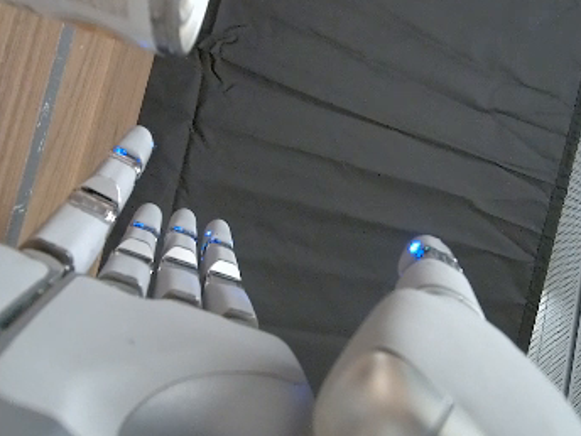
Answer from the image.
Operator: Which of point (279, 284) and point (564, 122) is the camera farther from?
a. point (564, 122)
b. point (279, 284)
Robot: a. point (564, 122)
Operator: What's the depth to point (384, 65)?
a. 33.4 cm
b. 157.9 cm
c. 72.6 cm
Robot: c. 72.6 cm
Operator: Say the depth of point (7, 117).
a. 18.8 cm
b. 68.9 cm
c. 9.8 cm
d. 36.0 cm
Robot: a. 18.8 cm
Operator: Estimate, in the real 3D scene, the distance from point (294, 235) to point (279, 284).
a. 36.1 cm
b. 8.5 cm
c. 13.8 cm
d. 22.3 cm
Robot: b. 8.5 cm
Operator: Point (294, 235) is less than 30 cm from camera, true?
a. Yes
b. No
Robot: b. No
Operator: does point (374, 159) exceed 40 cm in distance from the camera
a. Yes
b. No
Robot: a. Yes
